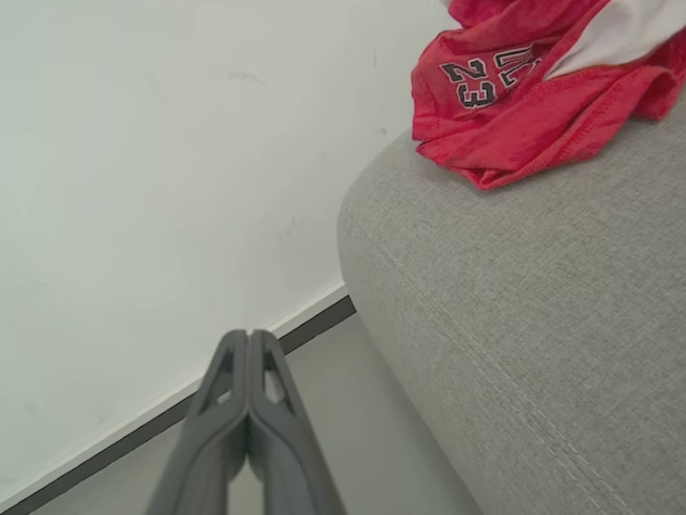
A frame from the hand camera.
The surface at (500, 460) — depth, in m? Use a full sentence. The distance from the camera to the surface at (500, 460) is 0.232 m.
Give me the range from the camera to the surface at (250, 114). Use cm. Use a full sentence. The range from the camera to the surface at (250, 114) is 62.7 cm.
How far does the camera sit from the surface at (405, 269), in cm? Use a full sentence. The depth of the surface at (405, 269) is 33.3 cm.
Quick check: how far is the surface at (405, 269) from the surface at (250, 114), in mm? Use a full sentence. As the crow flies, the surface at (405, 269) to the surface at (250, 114) is 396 mm.
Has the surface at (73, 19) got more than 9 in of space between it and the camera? yes
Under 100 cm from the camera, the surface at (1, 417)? yes
